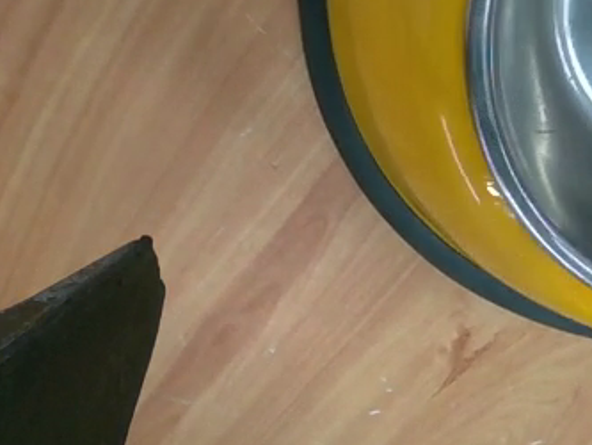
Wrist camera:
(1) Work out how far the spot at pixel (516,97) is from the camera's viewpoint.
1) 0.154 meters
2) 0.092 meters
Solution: 1)
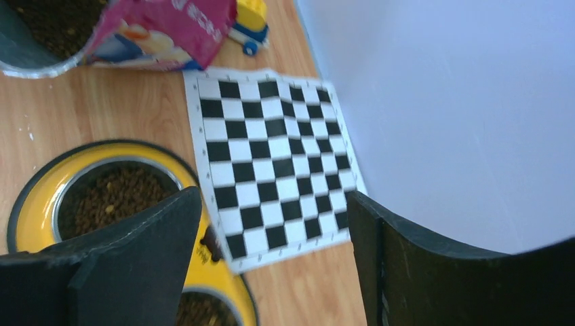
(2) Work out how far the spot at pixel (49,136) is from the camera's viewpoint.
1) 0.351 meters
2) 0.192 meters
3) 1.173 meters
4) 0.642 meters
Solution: 1)
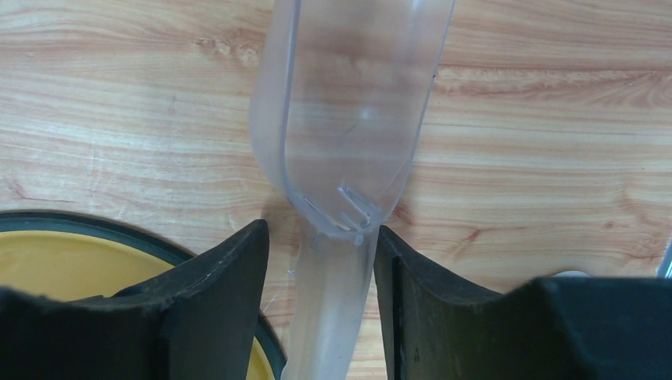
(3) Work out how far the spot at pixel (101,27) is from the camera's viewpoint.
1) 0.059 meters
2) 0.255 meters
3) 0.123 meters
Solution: 3)
